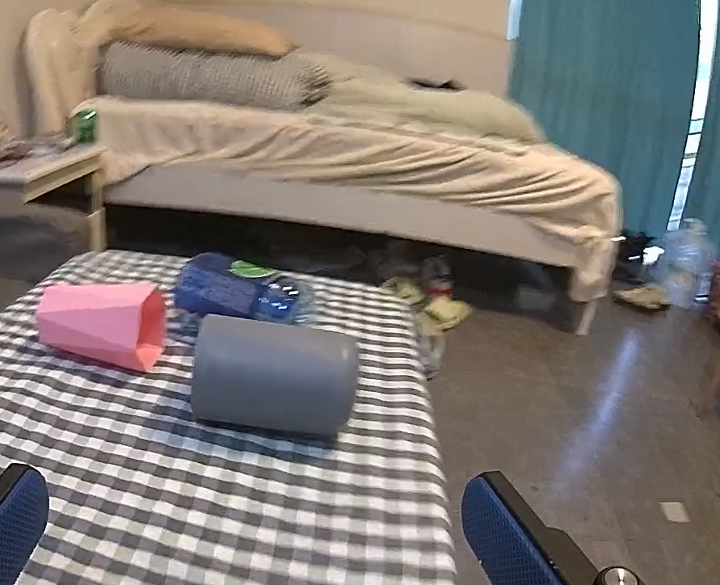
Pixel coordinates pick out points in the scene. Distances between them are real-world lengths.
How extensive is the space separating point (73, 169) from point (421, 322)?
3.859ft

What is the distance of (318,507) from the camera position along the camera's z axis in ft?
0.88

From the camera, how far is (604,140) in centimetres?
302.9

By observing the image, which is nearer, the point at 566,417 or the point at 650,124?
the point at 566,417

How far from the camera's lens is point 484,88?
2.88 metres

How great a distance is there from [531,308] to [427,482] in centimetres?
175.3

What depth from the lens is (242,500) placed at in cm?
26.1

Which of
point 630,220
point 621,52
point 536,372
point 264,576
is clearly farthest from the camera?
point 630,220

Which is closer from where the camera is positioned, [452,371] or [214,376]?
[214,376]

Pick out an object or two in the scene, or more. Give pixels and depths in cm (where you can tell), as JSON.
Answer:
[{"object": "pink cup", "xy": [105, 323], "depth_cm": 32.6}, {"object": "water bottle", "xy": [283, 297]}, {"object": "grey cup", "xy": [272, 378], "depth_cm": 29.2}]

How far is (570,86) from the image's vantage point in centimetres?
288.9

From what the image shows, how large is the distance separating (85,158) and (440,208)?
1.12 m

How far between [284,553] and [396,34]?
3.04 m

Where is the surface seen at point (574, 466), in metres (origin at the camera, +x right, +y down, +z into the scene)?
(0.558, 0.415, 1.117)

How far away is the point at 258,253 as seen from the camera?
6.236ft

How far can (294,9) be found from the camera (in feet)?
8.71

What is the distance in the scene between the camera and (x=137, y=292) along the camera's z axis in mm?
342

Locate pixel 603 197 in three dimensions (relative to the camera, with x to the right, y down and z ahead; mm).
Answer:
(859, -333, 1570)
